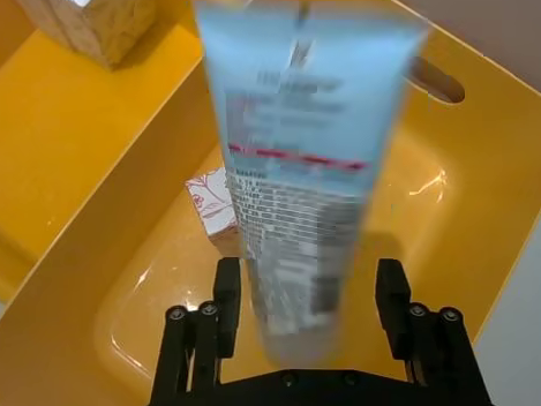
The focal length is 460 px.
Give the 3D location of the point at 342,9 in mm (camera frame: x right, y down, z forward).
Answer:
(46, -125, 286)

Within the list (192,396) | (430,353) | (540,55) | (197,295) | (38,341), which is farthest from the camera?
(197,295)

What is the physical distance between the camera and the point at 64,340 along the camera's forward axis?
0.289 metres

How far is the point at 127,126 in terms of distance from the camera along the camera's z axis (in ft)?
1.187

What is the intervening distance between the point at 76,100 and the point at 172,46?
89 millimetres

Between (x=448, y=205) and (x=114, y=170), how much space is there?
0.832 ft

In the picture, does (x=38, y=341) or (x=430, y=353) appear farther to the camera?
(x=38, y=341)

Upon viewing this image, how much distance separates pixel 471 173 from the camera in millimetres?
343

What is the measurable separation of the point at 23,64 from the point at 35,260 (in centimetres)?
15.8

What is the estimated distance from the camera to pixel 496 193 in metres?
0.303

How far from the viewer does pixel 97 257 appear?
0.924 ft

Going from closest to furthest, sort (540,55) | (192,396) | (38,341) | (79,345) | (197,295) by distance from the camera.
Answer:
1. (192,396)
2. (540,55)
3. (38,341)
4. (79,345)
5. (197,295)

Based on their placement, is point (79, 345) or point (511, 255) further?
point (79, 345)

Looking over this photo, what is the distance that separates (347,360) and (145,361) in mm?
150

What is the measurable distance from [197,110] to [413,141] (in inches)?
7.12

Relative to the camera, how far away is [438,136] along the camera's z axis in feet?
1.139

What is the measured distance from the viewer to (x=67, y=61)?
0.366 metres

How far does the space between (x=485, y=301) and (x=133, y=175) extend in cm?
20.6

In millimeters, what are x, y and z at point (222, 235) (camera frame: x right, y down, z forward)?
(-27, 18, 258)

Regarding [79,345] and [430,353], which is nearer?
[430,353]

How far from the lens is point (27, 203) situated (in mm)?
347

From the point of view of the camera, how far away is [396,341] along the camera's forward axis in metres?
0.146

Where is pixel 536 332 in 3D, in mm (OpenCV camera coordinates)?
(208, 102, 350)
